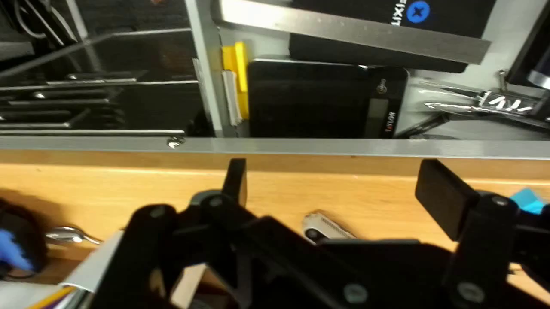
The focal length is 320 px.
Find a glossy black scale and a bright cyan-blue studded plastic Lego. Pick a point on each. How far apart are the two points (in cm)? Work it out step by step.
Glossy black scale: at (309, 98), depth ≈ 40.6 cm
Bright cyan-blue studded plastic Lego: at (527, 200), depth ≈ 29.6 cm
Offset across the image ≈ 22.5 cm
Depth offset = 40.6 − 29.6 = 11.0 cm
Distance = √(offset across the image² + depth offset²) = √(22.5² + 11.0²) = 25.0 cm
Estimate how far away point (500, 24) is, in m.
0.335
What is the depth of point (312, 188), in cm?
34.0
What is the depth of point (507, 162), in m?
0.318
